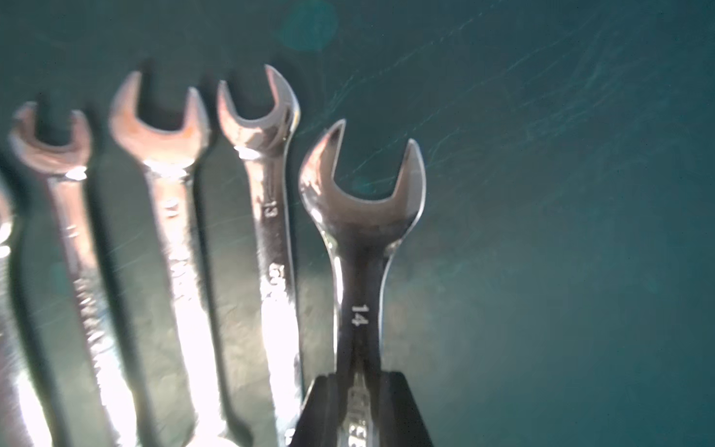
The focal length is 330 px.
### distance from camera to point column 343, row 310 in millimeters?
89

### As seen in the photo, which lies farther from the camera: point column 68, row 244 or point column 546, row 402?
point column 546, row 402

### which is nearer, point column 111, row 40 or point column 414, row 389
point column 111, row 40

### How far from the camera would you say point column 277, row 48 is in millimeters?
107

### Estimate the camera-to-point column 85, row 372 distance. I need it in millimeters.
118

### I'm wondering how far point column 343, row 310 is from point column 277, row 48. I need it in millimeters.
81

